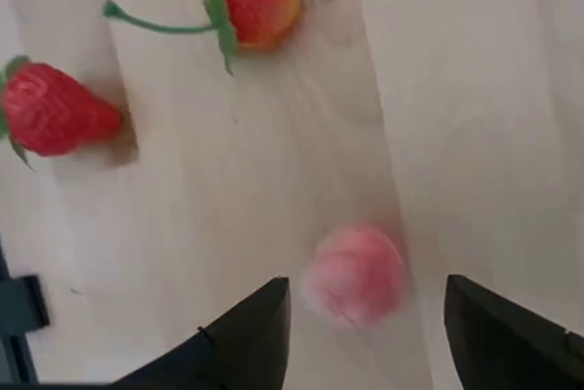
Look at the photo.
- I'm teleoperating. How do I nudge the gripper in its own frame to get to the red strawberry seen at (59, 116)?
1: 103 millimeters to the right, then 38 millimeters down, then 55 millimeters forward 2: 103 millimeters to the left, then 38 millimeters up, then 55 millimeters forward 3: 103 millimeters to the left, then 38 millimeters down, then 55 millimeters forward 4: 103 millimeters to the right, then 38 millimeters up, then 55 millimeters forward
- 2
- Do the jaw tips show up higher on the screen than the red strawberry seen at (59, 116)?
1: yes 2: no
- 2
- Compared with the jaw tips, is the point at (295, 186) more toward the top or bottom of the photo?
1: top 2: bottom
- 1
